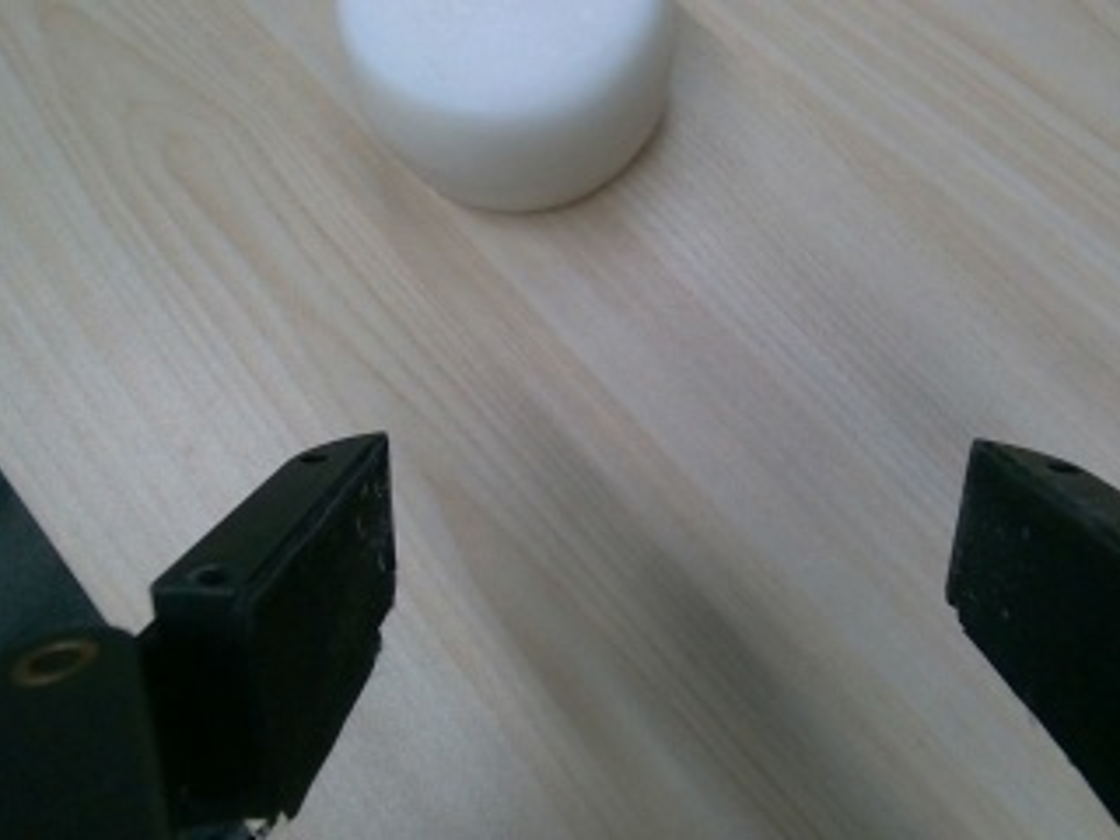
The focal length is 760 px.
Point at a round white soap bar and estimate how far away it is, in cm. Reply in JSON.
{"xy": [512, 89], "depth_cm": 13.4}
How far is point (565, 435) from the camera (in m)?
0.156
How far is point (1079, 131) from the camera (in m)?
0.167
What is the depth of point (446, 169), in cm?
14.9
